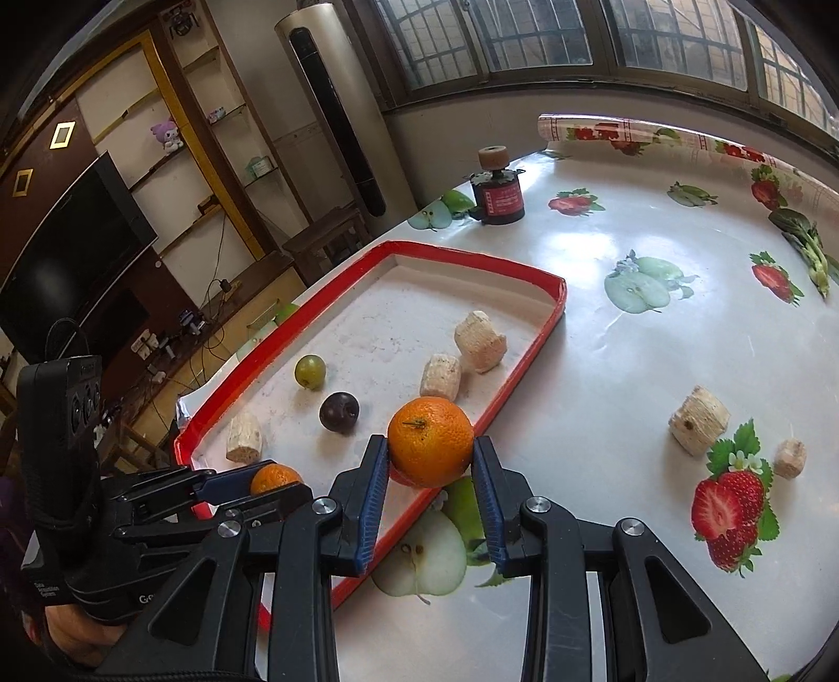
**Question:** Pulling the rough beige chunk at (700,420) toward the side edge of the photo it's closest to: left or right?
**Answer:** right

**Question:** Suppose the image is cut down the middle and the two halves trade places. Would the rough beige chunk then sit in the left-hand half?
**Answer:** yes

